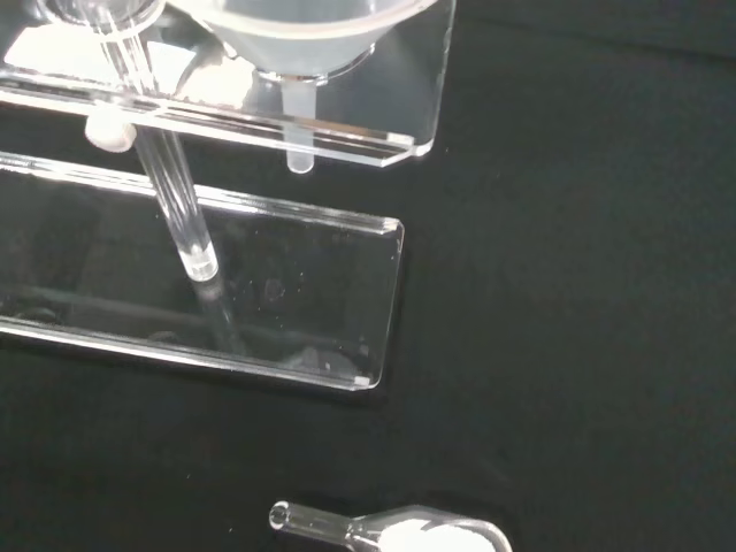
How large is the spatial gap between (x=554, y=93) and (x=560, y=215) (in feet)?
0.287

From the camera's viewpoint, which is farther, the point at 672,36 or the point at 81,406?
the point at 672,36

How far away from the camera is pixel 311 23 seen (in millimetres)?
157

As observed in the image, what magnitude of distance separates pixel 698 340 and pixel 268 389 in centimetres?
22.3

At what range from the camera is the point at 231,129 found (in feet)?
0.625

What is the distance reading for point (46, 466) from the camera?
0.322 m

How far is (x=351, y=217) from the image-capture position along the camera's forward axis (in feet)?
1.267

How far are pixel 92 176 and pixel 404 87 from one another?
25.3 cm

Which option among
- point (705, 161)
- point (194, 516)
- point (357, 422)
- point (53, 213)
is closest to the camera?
point (194, 516)

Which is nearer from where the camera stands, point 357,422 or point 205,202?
point 357,422

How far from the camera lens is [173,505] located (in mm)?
318

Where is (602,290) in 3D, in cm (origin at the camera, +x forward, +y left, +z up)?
(37.8, -12.4, -0.7)

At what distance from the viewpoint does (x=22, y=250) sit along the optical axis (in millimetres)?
365

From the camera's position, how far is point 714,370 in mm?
363

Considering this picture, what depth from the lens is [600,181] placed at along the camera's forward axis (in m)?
0.409

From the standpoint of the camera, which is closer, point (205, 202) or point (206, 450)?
point (206, 450)

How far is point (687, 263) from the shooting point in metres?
0.389

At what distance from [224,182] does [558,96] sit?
209mm

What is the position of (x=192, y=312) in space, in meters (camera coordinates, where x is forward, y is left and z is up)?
(0.356, 0.090, -0.018)

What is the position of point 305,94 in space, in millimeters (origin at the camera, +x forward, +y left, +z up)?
(190, 18, 49)

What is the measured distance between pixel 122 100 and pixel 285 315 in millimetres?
183

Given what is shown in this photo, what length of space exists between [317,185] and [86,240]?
126 mm

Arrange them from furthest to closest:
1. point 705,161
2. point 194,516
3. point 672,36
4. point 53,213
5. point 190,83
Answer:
point 672,36 > point 705,161 > point 53,213 > point 194,516 > point 190,83
